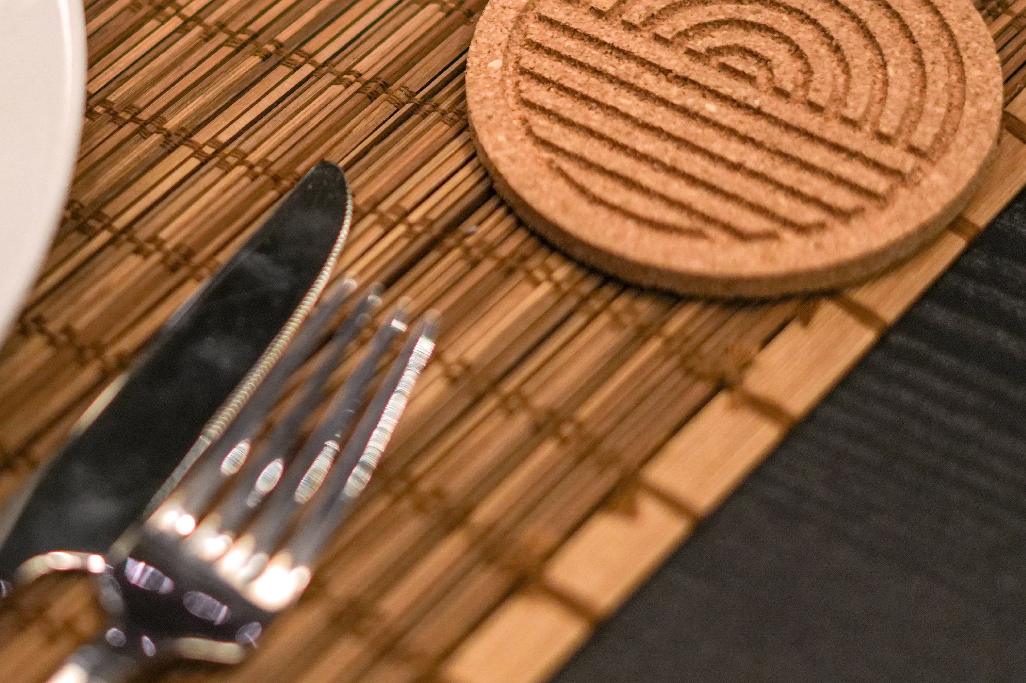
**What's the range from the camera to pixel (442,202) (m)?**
Roughly 0.435 m.

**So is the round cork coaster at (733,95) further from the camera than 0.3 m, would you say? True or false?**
True.

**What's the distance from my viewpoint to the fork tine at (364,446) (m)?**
Roughly 0.397 m.

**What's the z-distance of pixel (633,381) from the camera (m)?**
Roughly 0.408 m.

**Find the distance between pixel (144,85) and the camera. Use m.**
Roughly 0.463 m.

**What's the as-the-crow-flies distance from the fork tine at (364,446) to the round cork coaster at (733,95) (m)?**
Roughly 0.093 m.

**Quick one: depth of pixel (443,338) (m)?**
Roughly 0.415 m.

